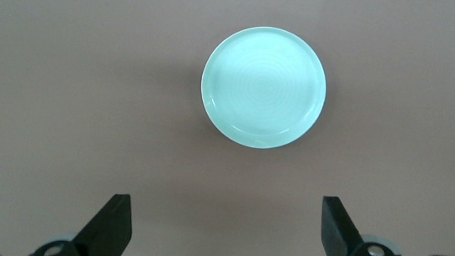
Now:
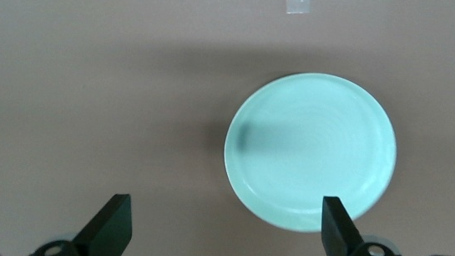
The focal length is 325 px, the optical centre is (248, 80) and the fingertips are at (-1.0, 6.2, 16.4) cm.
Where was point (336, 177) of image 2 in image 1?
[283, 110]
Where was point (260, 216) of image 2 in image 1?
[228, 136]
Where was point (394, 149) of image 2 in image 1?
[325, 89]
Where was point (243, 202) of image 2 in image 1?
[214, 126]
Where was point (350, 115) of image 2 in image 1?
[294, 60]
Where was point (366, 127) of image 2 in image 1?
[306, 71]
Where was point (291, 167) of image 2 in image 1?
[251, 101]
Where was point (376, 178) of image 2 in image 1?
[311, 111]
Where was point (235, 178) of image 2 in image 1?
[211, 109]
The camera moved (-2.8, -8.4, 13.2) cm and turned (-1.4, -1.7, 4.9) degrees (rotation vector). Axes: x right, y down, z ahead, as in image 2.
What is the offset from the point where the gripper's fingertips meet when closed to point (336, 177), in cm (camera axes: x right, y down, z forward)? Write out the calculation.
Same point in image 1: (283, 110)
Lens distortion: small
With the camera's turn undone = (283, 110) rotated by (1.4, 1.7, -4.9) degrees = (295, 99)
Parallax in y = 99 - 177 = -78 px
Pixels from centre = 99 - 80 = 19 px
Depth = (focal length · move down - pixels from centre · move ahead) / parallax = (325 · (-8.4) - 19 · 13.2) / (-78) = (-2730 - 250.8) / (-78) = -2980.8 / (-78) = 38.2 cm
Right of the camera = (x - centre x) · depth / focal length = (336 - 248) · 38.2 / 325 = 10.3 cm
Down from the camera = (y - centre y) · depth / focal length = (177 - 80) · 38.2 / 325 = 11.4 cm
From the fingertips = (right, down, depth) - fingertips = (10.3, 11.4, 38.2) - (-1.0, 6.2, 16.4) = (11.3, 5.2, 21.8) cm
Between the fingers? no
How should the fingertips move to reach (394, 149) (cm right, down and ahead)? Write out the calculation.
Same point in image 1: (325, 89)
Lens distortion: small
With the camera's turn undone = (325, 89) rotated by (1.4, 1.7, -4.9) degrees = (335, 74)
Parallax in y = 74 - 149 = -75 px
Pixels from centre = 74 - 80 = -6 px
Depth = (focal length · move down - pixels from centre · move ahead) / parallax = (325 · (-8.4) - (-6) · 13.2) / (-75) = (-2730 - (-79.2)) / (-75) = -2650.8 / (-75) = 35.3 cm
Right of the camera ≈ 16.1 cm
Down from the camera ≈ 7.5 cm
From the fingertips = (right, down, depth) - fingertips = (16.1, 7.5, 35.3) - (-1.0, 6.2, 16.4) = (17.1, 1.3, 18.9) cm
Between the fingers? no
